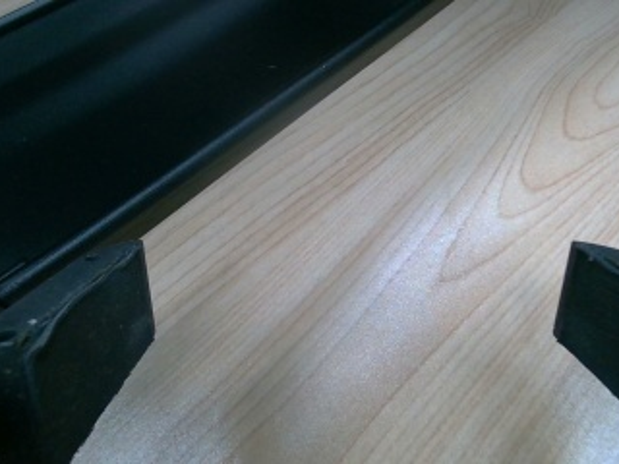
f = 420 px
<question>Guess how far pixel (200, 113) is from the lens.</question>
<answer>around 9.9 in</answer>
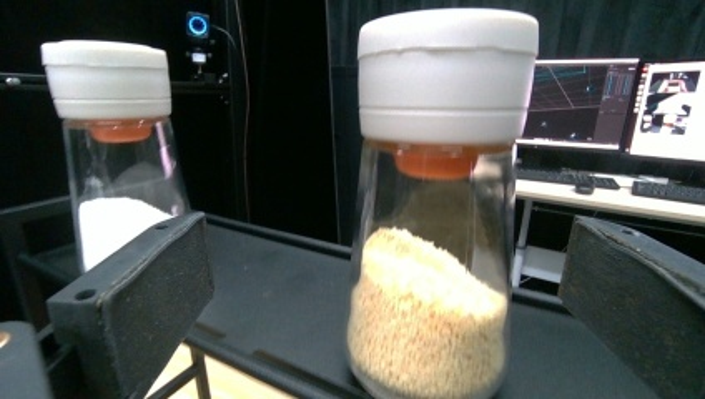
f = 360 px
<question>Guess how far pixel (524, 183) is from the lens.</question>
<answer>around 52.0 in</answer>
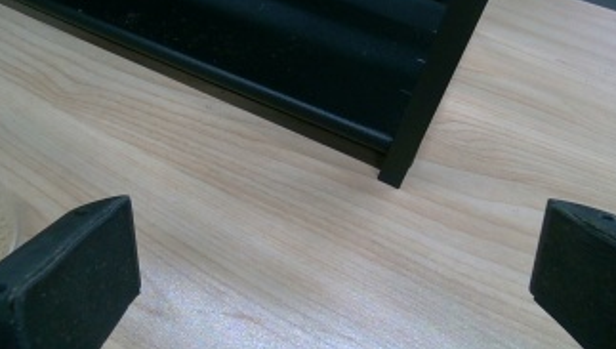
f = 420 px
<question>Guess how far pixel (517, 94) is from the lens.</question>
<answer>around 11.0 in</answer>
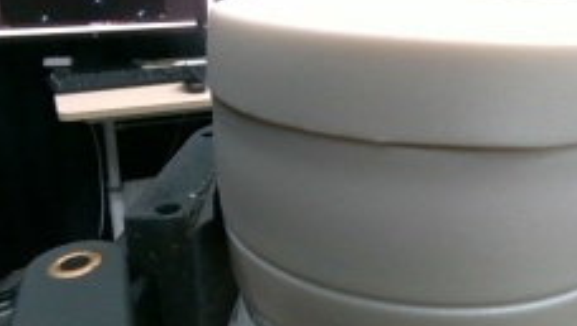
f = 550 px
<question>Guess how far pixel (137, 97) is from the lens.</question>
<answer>around 64.0 in</answer>
